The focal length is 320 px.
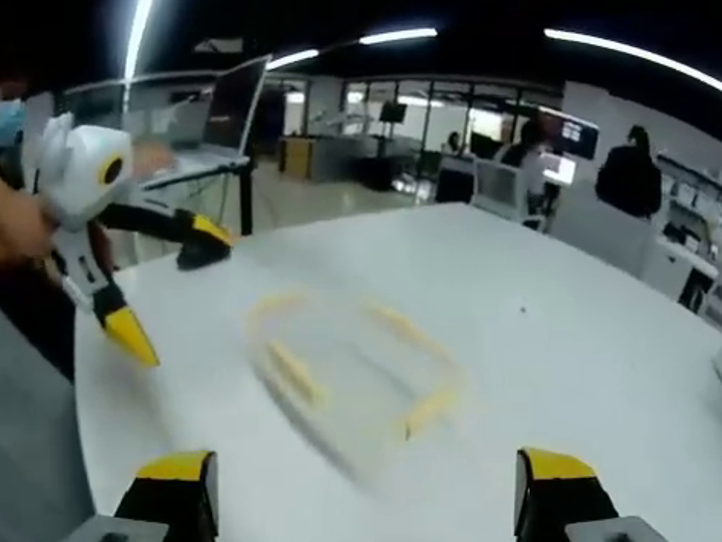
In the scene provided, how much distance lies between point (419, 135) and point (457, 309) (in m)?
5.346

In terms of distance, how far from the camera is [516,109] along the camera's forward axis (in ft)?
13.509

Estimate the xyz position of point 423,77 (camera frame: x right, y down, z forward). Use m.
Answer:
(1.056, -3.376, 4.788)

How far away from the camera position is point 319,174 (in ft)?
15.839

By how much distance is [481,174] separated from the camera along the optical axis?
223.8 cm

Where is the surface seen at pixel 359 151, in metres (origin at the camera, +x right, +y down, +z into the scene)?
(-0.027, -1.956, 5.044)

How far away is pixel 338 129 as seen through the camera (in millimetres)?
5262

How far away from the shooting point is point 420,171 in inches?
197.14

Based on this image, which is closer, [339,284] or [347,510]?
[347,510]

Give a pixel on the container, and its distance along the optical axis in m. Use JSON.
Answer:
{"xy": [350, 362], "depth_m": 0.336}

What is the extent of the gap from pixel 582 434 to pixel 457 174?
3.309 m

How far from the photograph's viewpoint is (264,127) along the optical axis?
5.020m

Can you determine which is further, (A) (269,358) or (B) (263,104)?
(B) (263,104)

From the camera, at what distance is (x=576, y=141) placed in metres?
2.756

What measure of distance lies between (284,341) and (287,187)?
14.538 ft

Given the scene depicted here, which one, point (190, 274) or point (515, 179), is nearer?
point (190, 274)

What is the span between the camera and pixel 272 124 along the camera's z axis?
16.588ft

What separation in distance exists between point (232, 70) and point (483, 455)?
3.134 ft
